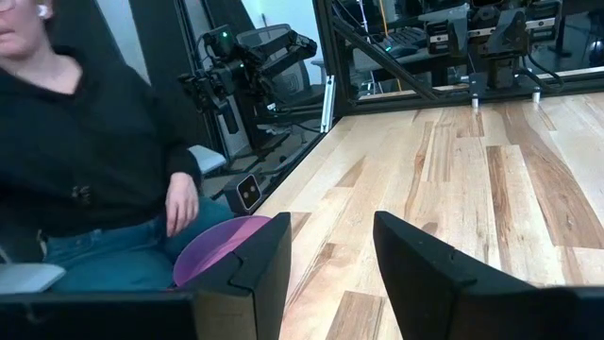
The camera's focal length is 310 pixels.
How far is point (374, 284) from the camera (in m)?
0.295
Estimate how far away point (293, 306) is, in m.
0.295
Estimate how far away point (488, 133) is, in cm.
52.6
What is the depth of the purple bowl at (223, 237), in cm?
34.5
